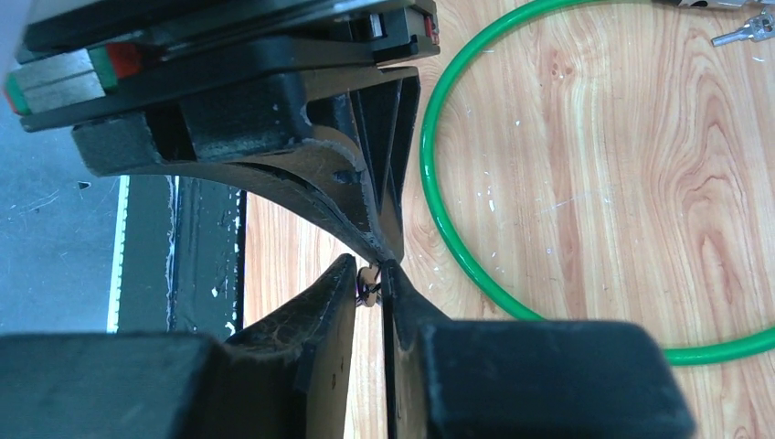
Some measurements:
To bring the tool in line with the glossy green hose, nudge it right.
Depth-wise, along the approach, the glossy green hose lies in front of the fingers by 1.7 cm.
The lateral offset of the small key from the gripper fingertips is 28.1 cm to the right.
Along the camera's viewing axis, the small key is 28.8 cm out.
